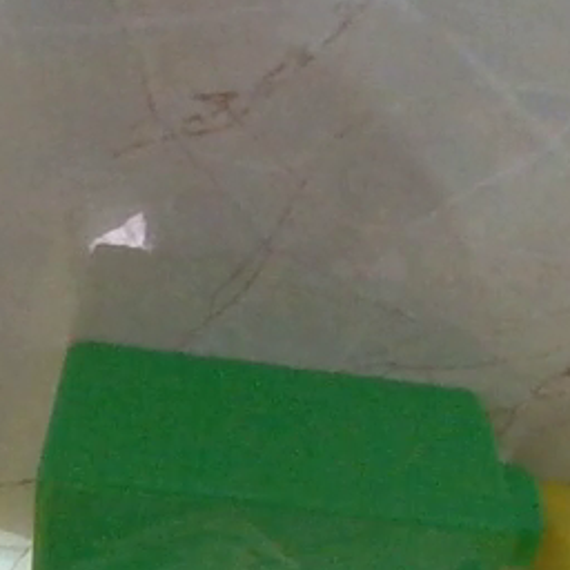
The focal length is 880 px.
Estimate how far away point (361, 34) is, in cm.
6.2
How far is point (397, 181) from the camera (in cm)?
6.9
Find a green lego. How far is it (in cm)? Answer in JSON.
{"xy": [268, 537], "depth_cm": 7.2}
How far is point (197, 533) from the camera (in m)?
0.072
